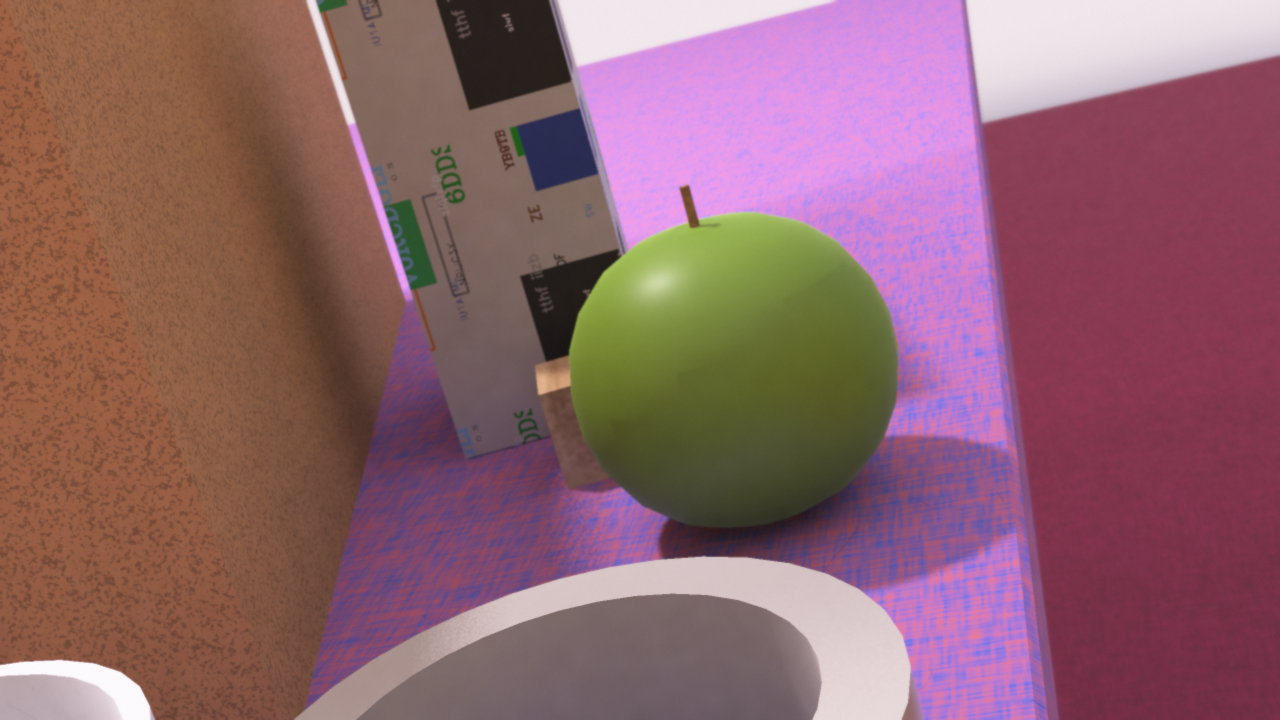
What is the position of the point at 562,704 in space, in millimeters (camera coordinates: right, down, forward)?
(-13, 58, 264)

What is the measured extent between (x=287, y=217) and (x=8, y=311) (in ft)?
0.644

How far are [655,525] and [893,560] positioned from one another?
76 millimetres

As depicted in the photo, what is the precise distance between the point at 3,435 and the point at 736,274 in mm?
159

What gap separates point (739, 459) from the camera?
351mm

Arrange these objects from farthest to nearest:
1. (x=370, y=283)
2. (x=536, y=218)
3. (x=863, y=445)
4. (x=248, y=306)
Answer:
(x=370, y=283) > (x=536, y=218) > (x=248, y=306) > (x=863, y=445)

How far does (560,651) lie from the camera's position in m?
0.261

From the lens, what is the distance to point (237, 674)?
0.337 m

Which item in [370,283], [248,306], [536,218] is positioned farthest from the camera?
[370,283]

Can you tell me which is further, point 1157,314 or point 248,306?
point 1157,314

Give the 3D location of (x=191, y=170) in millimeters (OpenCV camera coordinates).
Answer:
(-114, -48, 397)

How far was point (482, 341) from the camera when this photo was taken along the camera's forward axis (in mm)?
480

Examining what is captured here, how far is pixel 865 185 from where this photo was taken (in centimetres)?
69.6

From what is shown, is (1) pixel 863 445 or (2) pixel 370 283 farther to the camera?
(2) pixel 370 283

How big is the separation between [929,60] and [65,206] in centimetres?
73.3

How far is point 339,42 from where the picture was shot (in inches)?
17.79

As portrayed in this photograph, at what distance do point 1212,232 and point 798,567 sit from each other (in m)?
3.164

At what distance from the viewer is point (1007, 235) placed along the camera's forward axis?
3.558 meters

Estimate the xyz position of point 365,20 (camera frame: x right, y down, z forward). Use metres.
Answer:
(-0.079, -0.098, 0.450)

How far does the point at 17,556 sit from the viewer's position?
325mm

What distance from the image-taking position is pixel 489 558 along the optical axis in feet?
1.354

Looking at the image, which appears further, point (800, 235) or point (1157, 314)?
point (1157, 314)

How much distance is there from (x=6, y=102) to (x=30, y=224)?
0.078 feet
